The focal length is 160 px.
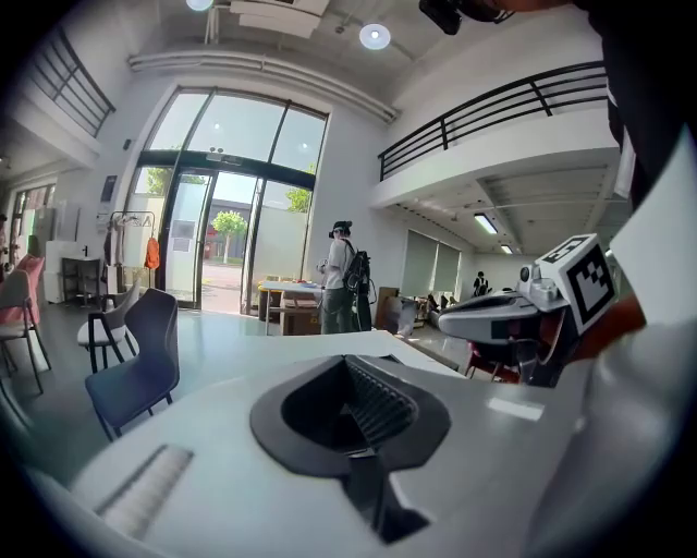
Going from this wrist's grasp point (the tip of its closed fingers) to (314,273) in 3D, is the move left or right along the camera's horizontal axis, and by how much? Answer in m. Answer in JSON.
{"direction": "left", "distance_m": 0.554}

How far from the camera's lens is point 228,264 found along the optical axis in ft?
7.926

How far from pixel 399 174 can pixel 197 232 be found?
346.7cm

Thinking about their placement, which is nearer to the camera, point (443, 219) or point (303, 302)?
point (303, 302)

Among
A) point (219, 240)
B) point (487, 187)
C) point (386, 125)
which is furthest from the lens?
point (386, 125)

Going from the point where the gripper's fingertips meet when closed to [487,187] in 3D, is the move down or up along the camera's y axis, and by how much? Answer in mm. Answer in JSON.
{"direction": "up", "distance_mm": 1367}

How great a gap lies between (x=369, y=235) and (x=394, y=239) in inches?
27.57

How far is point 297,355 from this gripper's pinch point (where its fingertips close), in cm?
46.0

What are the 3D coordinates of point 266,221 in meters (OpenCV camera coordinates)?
(-1.369, -0.941, 2.619)

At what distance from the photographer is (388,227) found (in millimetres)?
3482

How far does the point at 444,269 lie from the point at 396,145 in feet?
12.234

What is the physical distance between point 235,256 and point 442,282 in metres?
5.369

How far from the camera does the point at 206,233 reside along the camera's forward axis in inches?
85.40

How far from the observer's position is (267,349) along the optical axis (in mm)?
483

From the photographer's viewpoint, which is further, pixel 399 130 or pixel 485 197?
pixel 399 130

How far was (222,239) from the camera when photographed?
2.323 m

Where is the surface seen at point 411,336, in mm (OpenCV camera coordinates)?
(1413, 1297, 3276)

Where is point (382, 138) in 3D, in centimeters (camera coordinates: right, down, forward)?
(89.8, -328.4, 321.6)

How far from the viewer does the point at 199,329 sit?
1685mm

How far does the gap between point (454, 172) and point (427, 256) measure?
2864mm

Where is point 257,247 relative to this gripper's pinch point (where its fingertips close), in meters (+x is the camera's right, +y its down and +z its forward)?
(-1.507, -0.533, 2.490)

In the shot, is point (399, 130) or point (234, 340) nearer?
point (234, 340)

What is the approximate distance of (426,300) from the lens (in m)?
4.259

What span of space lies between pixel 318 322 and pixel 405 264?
268.3 centimetres

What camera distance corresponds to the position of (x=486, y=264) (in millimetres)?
4524

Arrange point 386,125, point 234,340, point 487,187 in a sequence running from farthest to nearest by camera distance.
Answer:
1. point 386,125
2. point 487,187
3. point 234,340

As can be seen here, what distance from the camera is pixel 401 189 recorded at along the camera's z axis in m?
2.465
